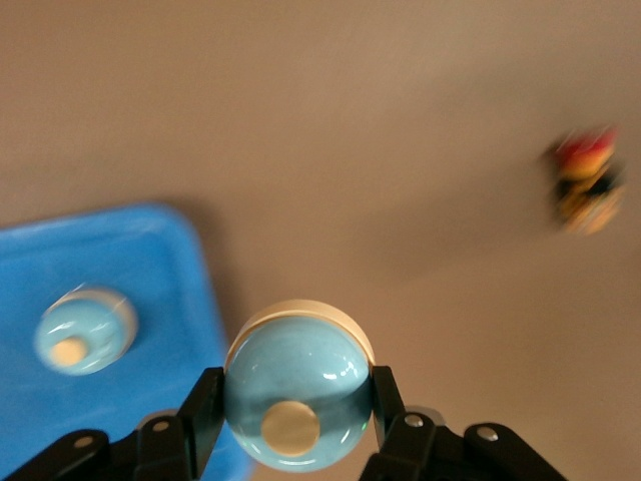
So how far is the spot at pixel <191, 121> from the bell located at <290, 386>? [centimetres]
About 22.9 centimetres.
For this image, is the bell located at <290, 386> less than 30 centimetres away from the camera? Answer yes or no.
yes
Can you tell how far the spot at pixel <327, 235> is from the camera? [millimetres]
It's about 329 millimetres away.
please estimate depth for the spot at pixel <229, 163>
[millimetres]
Its depth is about 303 millimetres.
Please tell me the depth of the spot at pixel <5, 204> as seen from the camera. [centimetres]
The depth is 28.4 centimetres.
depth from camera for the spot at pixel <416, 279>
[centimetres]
Estimated at 35.3 centimetres.
